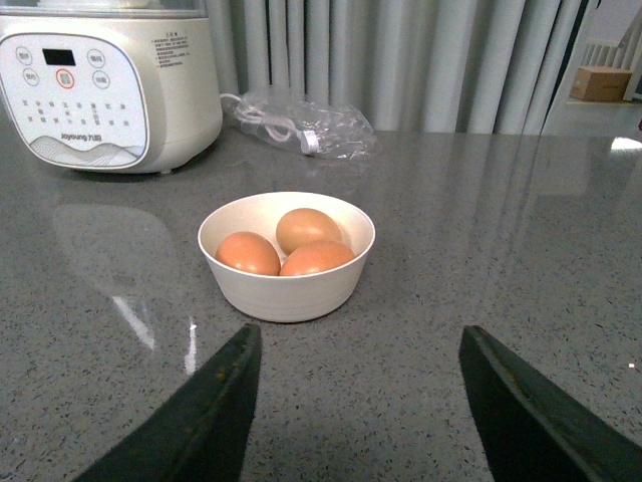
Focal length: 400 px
### Is the white bowl @ [273, 298] beyond where the jaws end up after a 16 cm advance along their pointing direction? (Y/N)
N

### left or right for the top egg @ [302, 226]
Tell me briefly.
My answer: left.

### Determine if the end effector, advanced 40 cm along its pointing direction, would still be short of the top egg @ [302, 226]. (Y/N)
N

